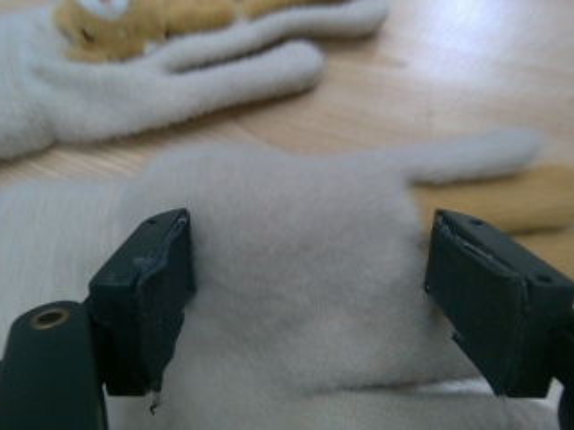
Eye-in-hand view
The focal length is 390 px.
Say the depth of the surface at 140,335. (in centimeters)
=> 6.8 cm.
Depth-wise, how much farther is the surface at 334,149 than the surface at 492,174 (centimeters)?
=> 3.7 cm.
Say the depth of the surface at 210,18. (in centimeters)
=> 17.7 cm.
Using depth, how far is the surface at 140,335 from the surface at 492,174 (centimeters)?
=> 12.1 cm.
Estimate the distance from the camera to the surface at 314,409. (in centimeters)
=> 9.6 cm.
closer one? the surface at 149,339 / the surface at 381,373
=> The surface at 149,339.
